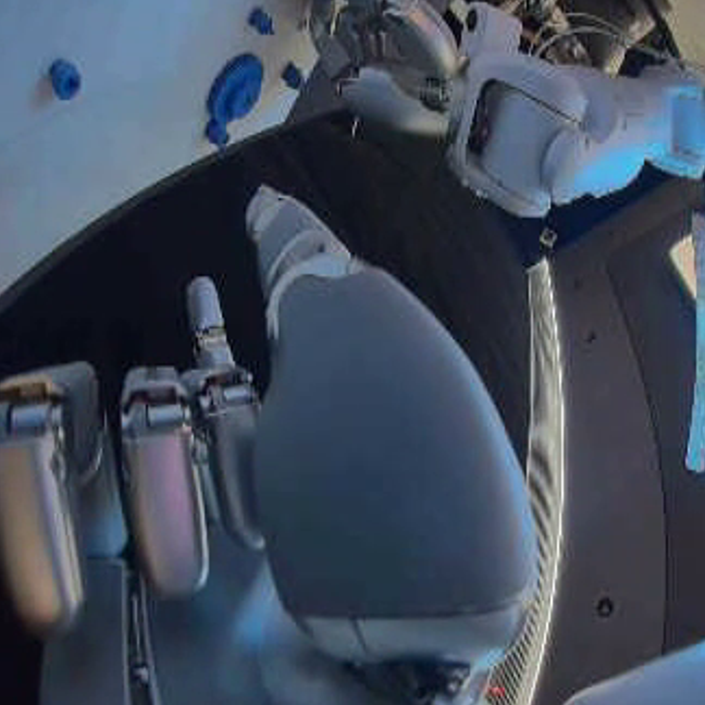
[request] What distance is pixel (529, 246) from the camera at? In cm, please.
[reply] 247.1 cm.
[request] Pixel (133, 201) is how far from pixel (294, 53)? In cm, please.
[reply] 20.9 cm.
[request] Quick one: depth of pixel (125, 68)? In cm, please.
[reply] 10.1 cm.
[request] How far off is pixel (340, 146) from whoever took this picture? In cm, please.
[reply] 104.2 cm.
[request] How far from the camera would you say pixel (501, 273) is? In cm, please.
[reply] 194.7 cm.
[request] Estimate depth: pixel (527, 246). In cm, please.
[reply] 247.2 cm.
[request] What's the distance to pixel (133, 201) from the camera position? In cm, please.
[reply] 20.8 cm.
